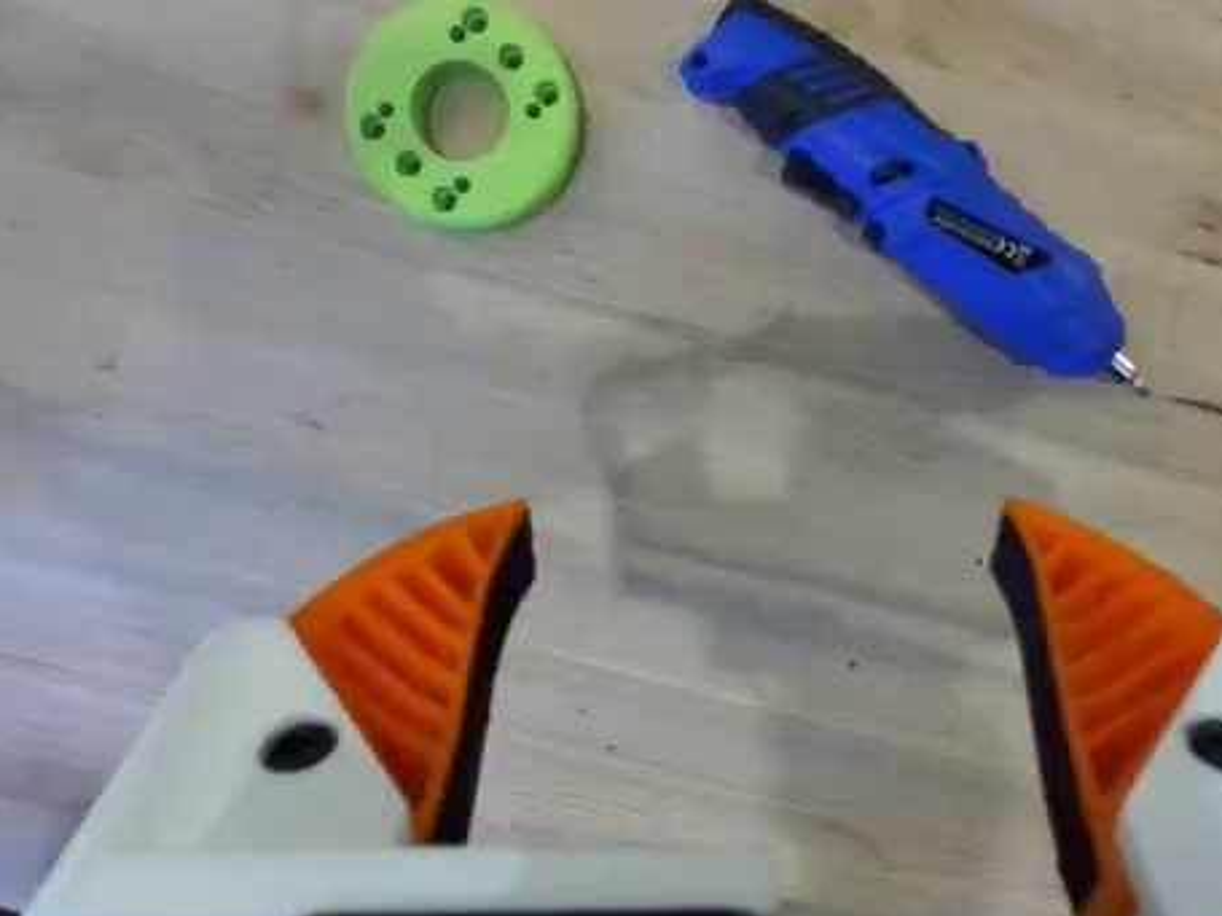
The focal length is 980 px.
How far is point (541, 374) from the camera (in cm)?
42.1
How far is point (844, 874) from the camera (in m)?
0.454
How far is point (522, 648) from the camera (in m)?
0.432
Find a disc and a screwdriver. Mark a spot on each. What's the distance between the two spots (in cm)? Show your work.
Disc: at (463, 108), depth ~ 40.2 cm
Screwdriver: at (909, 197), depth ~ 38.8 cm
Difference across the image ~ 18.4 cm
Depth difference = 40.2 - 38.8 = 1.4 cm
Straight-line distance = sqrt(difference across the image**2 + depth difference**2) = sqrt(18.4**2 + 1.4**2) = 18.5 cm
